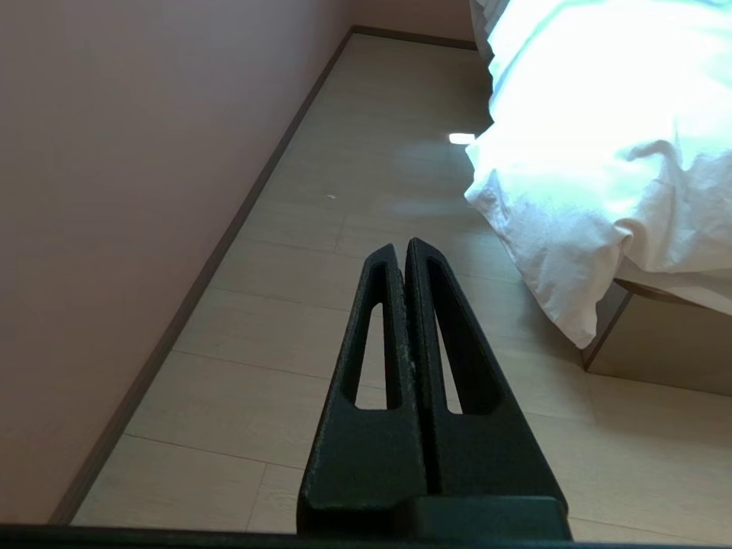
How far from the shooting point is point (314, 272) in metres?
1.241

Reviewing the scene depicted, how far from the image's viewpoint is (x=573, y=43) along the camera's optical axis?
3.136ft

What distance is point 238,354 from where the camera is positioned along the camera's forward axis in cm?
103.1

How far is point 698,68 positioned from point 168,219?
902 mm

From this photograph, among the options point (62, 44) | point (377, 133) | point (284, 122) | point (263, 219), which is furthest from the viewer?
point (377, 133)

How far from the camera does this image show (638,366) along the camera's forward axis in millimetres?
1053

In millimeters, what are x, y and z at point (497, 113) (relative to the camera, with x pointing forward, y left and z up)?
(1061, -274, 336)

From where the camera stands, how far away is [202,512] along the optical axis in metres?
0.789

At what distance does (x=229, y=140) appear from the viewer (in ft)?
3.888

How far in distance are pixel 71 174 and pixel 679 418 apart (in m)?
1.162

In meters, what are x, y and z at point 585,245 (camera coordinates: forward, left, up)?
(0.725, -0.313, 0.041)

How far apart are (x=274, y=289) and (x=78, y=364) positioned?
512mm

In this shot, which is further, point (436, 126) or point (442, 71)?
point (442, 71)

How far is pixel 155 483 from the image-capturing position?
817mm

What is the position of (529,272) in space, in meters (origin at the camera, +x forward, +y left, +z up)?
(0.835, -0.268, 0.003)

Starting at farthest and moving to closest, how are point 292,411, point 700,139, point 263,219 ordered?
point 263,219, point 292,411, point 700,139

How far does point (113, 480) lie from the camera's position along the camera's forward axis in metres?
0.811

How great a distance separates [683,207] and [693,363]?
0.481 metres

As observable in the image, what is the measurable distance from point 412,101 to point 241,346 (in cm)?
146.4

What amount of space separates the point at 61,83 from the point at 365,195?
39.34 inches

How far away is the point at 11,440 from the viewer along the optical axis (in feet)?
1.987

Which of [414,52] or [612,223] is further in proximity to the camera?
[414,52]

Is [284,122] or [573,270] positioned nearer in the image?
[573,270]
